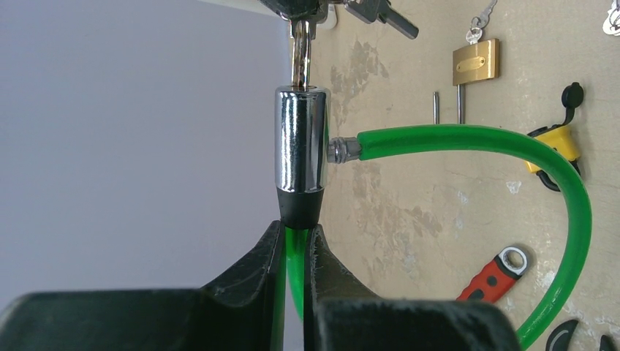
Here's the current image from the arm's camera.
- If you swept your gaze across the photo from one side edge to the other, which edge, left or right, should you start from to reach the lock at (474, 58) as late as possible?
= left
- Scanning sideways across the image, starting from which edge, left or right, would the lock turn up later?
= left
